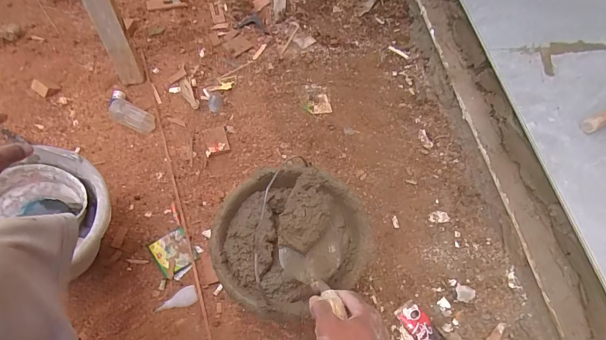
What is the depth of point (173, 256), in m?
0.693
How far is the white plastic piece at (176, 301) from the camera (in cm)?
67.1
